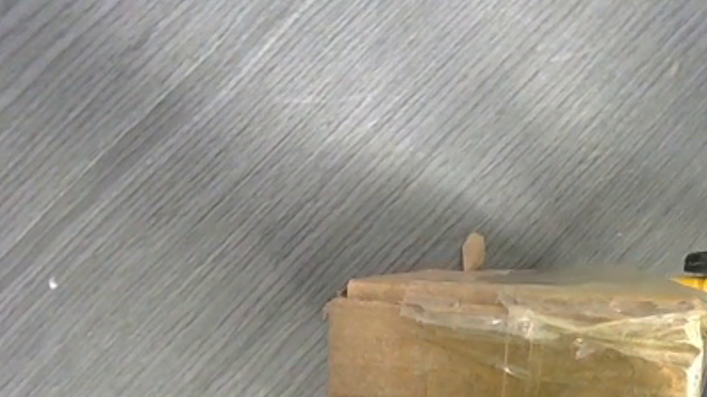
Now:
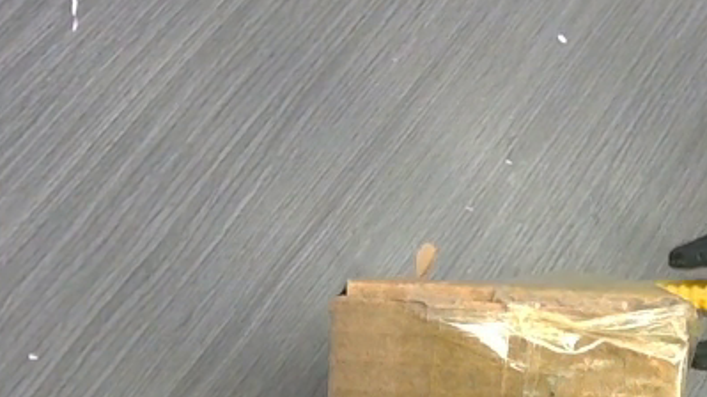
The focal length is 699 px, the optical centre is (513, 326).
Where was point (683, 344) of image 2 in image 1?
moved
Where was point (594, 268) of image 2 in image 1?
[702, 95]
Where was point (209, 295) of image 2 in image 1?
[181, 9]
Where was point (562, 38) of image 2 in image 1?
out of view
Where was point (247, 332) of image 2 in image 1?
[233, 82]
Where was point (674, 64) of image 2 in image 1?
out of view
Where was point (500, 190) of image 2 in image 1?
out of view
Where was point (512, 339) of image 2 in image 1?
moved
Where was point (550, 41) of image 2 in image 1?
out of view
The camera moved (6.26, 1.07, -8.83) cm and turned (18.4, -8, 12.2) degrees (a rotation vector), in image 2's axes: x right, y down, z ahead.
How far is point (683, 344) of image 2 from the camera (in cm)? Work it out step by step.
Match in image 1: it moved, so can't triangulate
Depth ≈ 9.8 cm
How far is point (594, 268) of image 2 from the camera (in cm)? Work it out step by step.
Match in image 1: (702, 95)
Lens distortion: small
Corrected for the turn = (702, 95) rotated by (-18.4, 8, -12.2) degrees = (767, 278)
Parallax in x = 767 - 594 = 173 px
Pixels from centre = 767 - 513 = 254 px
Depth = (focal length * move right - pixels from centre * move ahead) / parallax = (699 * 6.26 - 254 * (-8.83)) / 173 = (4375.74 - (-2242.82)) / 173 = 6618.56 / 173 = 38.3 cm
